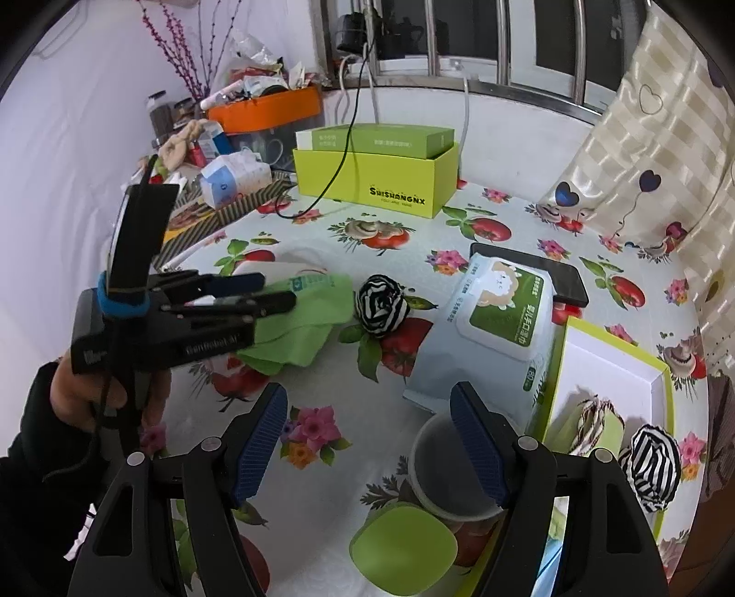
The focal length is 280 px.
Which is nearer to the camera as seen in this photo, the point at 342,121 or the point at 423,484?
the point at 423,484

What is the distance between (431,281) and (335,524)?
0.258 meters

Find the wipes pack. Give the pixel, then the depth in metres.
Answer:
(487, 330), 0.183 metres

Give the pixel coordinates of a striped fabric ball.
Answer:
(653,464)

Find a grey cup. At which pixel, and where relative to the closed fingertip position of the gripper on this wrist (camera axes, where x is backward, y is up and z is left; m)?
(441, 464), offset (-0.005, -0.046, -0.040)

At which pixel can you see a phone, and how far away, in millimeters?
(565, 275), 299 millimeters

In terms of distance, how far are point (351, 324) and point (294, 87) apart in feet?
1.878

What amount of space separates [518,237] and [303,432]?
388 millimetres

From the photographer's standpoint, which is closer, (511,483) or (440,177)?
(511,483)

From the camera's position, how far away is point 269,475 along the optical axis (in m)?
0.181

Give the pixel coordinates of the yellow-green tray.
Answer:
[611,363]

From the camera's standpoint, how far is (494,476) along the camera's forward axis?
67 millimetres

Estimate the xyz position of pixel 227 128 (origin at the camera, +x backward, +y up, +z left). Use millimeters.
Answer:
(-520, 447, 340)

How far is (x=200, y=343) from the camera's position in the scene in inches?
5.48

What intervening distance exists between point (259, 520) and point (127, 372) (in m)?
0.138

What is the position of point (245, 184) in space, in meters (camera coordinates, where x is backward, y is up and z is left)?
(-0.499, 0.262, 0.249)

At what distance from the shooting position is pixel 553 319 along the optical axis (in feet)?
0.867

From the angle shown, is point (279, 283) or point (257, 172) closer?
point (279, 283)

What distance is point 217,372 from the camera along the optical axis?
248 millimetres

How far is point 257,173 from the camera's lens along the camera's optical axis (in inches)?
19.97

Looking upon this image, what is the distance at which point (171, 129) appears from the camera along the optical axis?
25.65 inches

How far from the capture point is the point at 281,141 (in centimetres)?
56.2
